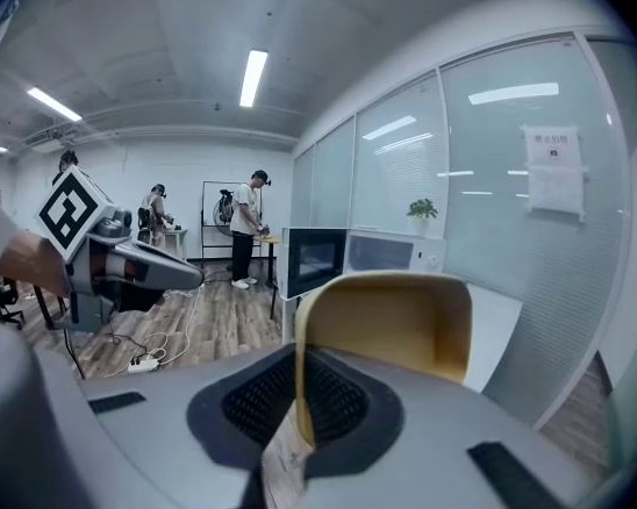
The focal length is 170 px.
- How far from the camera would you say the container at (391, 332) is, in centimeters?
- 15.4 centimeters
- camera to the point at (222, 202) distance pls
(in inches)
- 82.9 inches
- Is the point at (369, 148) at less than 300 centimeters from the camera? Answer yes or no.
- yes
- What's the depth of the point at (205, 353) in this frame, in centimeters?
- 105.9 centimeters
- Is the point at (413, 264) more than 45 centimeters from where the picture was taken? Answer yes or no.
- yes
